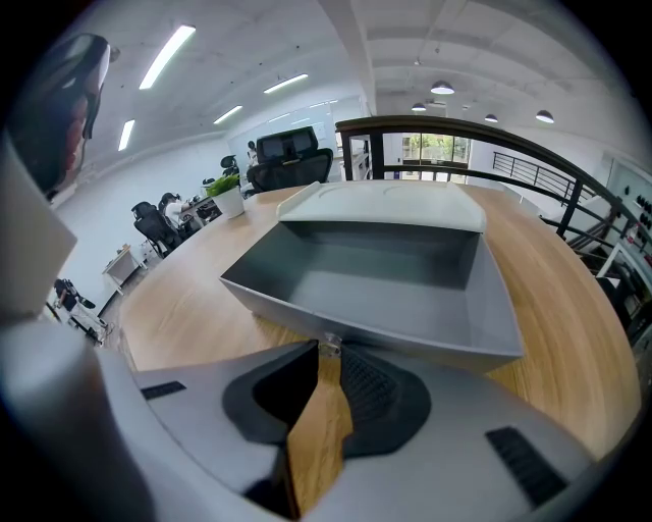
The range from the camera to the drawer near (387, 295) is 16.3 cm.
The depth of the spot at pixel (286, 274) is 20.6 cm.
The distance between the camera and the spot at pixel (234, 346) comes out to 14.5 cm.
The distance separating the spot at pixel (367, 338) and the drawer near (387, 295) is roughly 7.4 cm.
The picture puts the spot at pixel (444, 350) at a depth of 8.3 cm.
